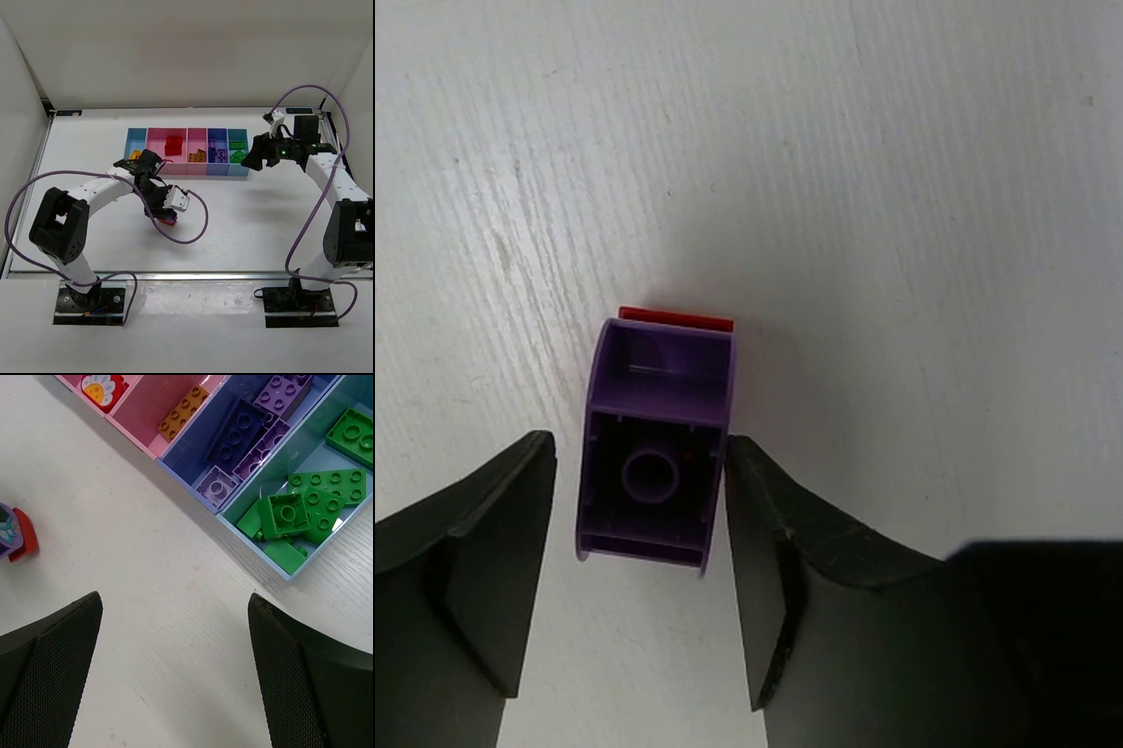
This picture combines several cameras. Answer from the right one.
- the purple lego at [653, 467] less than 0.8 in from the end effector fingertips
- Yes
